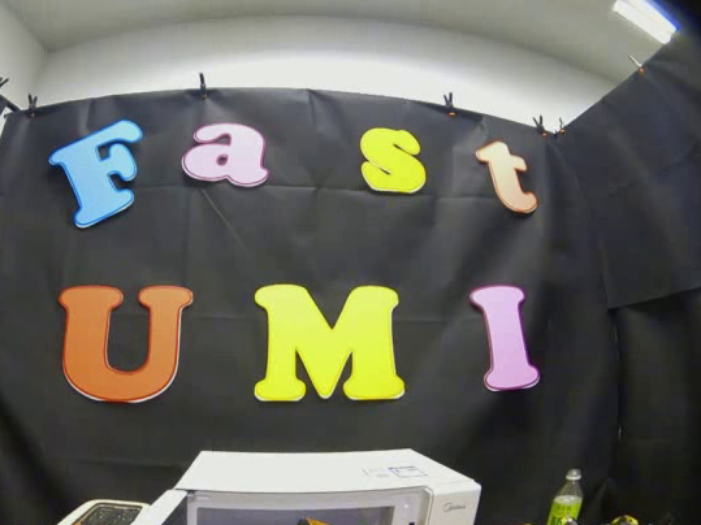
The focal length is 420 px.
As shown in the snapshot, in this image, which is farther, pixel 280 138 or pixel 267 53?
pixel 267 53

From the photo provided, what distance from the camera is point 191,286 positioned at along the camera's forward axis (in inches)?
33.56

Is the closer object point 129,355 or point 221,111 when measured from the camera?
point 129,355

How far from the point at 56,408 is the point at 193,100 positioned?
0.994 metres

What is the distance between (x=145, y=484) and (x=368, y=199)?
914 millimetres

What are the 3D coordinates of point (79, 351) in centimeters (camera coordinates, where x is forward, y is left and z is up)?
(71.8, 56.3, -19.9)

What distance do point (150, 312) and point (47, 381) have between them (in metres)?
0.291

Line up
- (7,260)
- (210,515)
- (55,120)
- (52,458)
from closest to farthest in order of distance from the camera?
1. (210,515)
2. (52,458)
3. (7,260)
4. (55,120)

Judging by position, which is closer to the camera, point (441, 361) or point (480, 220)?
point (441, 361)

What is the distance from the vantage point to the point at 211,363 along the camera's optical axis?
795 millimetres

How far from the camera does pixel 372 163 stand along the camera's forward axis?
1107 millimetres

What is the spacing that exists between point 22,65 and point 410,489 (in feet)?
6.632

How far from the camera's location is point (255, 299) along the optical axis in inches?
34.61

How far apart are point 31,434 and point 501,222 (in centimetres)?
131.7

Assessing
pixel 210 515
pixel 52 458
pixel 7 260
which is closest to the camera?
pixel 210 515

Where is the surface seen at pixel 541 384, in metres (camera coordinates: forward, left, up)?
(0.953, -0.513, -0.303)

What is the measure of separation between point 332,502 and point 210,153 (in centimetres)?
92.6

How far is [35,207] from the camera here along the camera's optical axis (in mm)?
814

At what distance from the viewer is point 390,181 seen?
1100 mm

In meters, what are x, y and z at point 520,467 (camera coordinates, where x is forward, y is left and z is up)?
(0.861, -0.469, -0.514)

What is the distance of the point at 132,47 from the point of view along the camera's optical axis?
1347mm

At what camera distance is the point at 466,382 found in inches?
35.81

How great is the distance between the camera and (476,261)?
105.0cm
